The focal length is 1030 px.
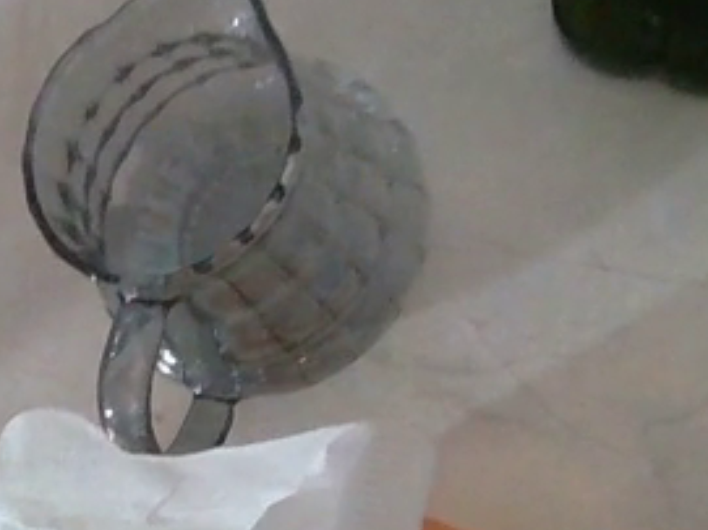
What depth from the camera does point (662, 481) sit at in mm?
301

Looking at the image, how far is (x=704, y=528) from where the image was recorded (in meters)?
0.29

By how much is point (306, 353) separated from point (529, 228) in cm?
7.9

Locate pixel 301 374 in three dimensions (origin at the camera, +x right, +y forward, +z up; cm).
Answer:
(-1.6, 31.1, -3.3)

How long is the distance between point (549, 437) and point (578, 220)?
0.07 meters

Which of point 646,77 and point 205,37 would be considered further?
point 646,77

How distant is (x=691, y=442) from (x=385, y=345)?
9.2 centimetres

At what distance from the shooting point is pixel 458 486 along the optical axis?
31.3 centimetres

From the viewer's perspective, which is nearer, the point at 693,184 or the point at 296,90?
the point at 296,90

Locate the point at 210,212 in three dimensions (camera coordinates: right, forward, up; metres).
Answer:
(-0.049, 0.349, 0.017)

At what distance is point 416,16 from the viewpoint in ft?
1.17

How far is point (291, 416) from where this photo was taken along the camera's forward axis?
0.33m

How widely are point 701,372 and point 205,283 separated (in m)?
0.14

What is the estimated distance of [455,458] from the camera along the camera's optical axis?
0.32 m

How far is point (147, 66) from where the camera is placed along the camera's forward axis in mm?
301

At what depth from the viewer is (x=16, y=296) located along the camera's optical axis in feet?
1.20
